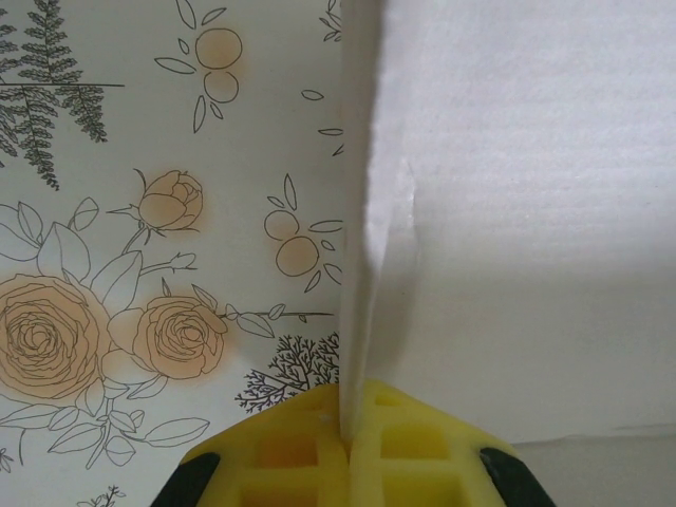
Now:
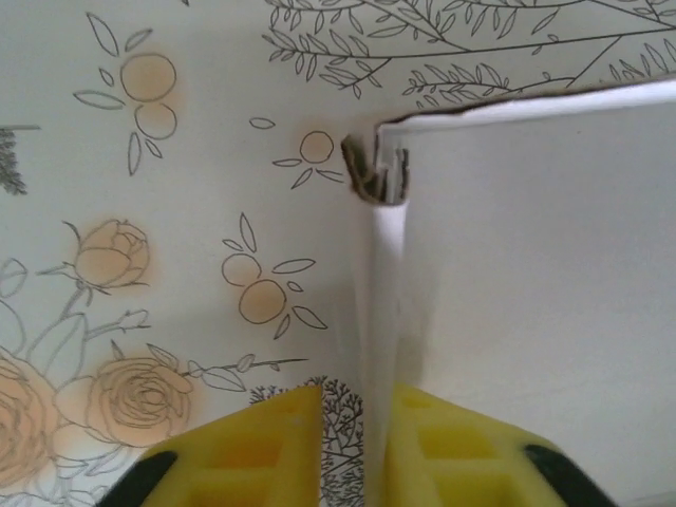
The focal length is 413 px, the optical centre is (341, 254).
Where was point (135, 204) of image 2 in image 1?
[195, 158]
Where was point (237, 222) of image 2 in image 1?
[281, 181]
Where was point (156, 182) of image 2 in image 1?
[216, 140]
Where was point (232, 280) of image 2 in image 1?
[273, 234]
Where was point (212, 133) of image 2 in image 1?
[268, 101]
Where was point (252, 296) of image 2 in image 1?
[289, 250]
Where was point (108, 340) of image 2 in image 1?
[159, 277]
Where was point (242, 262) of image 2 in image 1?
[283, 218]
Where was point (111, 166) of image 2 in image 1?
[179, 123]
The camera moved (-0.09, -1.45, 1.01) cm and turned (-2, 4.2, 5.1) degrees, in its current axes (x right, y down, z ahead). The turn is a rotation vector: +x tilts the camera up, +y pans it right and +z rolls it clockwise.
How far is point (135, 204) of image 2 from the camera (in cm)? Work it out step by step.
In image 1: (195, 158)
Lens distortion: small
With the camera's turn undone = (195, 158) rotated by (2, -4.2, -5.1) degrees = (150, 155)
Shift in y = 155 - 204 = -49 px
Pixels from centre = 155 - 254 = -99 px
Depth = (focal length · move down - pixels from centre · move ahead) / shift = (413 · (-1.45) - (-99) · 1.01) / (-49) = (-598.85 - (-99.99)) / (-49) = -498.86 / (-49) = 10.2 cm
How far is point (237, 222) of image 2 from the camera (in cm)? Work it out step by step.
In image 1: (281, 181)
Lens distortion: small
With the camera's turn undone = (281, 181) rotated by (2, -4.2, -5.1) degrees = (242, 172)
Shift in y = 172 - 222 = -50 px
Pixels from centre = 172 - 254 = -82 px
Depth = (focal length · move down - pixels from centre · move ahead) / shift = (413 · (-1.45) - (-82) · 1.01) / (-50) = (-598.85 - (-82.82)) / (-50) = -516.03 / (-50) = 10.3 cm
